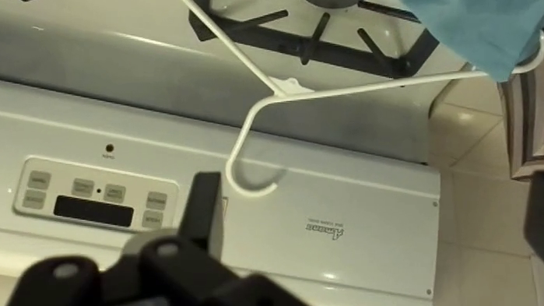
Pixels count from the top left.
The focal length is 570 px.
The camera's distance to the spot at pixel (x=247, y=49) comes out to 0.64 meters.
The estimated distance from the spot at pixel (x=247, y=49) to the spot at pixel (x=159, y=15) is 0.10 meters.
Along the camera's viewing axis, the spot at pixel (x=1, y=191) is 0.53 meters out.
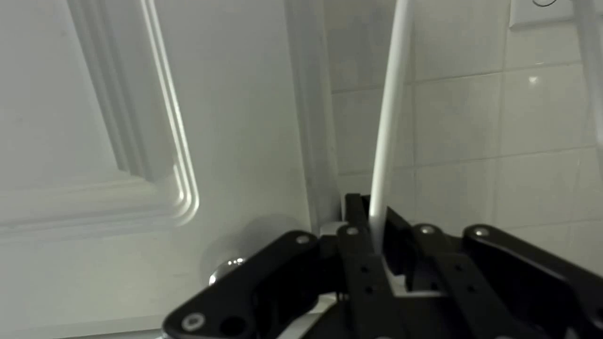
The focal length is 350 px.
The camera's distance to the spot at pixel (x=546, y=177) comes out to 0.46 meters.
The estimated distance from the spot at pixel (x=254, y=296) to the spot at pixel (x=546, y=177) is 0.50 meters.
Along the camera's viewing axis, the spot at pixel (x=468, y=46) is 0.41 meters out.
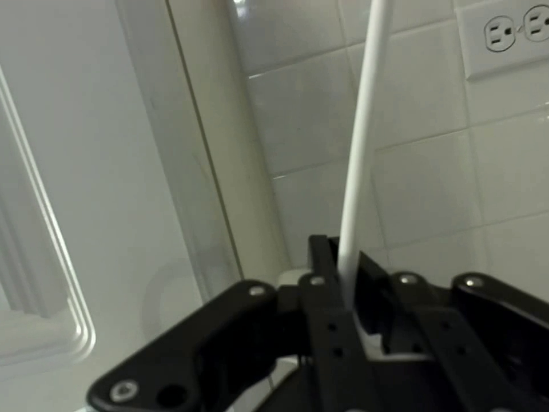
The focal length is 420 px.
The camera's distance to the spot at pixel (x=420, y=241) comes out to 0.47 meters.
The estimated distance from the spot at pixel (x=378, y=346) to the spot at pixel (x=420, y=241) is 0.37 meters.
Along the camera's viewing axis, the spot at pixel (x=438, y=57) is 0.43 meters out.
